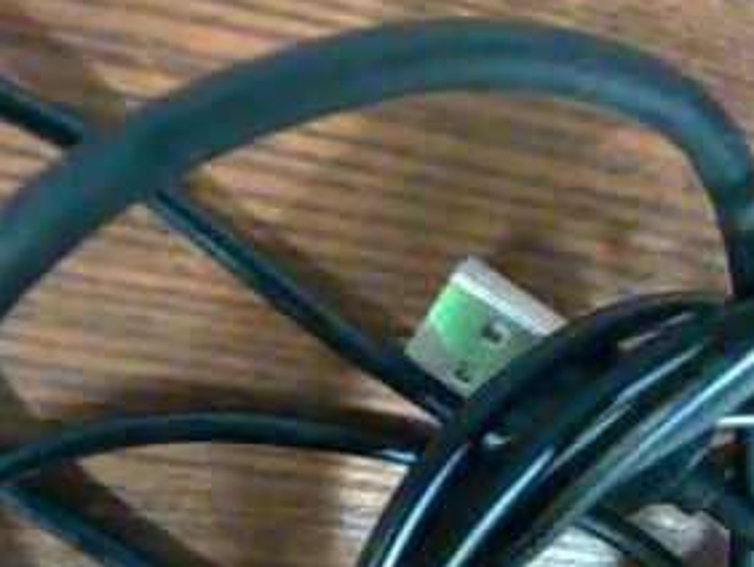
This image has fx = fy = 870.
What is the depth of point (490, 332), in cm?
9.1
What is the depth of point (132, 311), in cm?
8.6
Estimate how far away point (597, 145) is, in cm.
9.3
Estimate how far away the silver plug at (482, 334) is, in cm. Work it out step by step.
Real size ≈ 1.2 cm
Endpoints: (449, 384), (515, 287)
Size in the image = √((515 - 449)² + (384 - 287)²) = 117 px
Distance = focal length × real size / size in the image = 870 × 1.2 / 117 = 8.9 cm
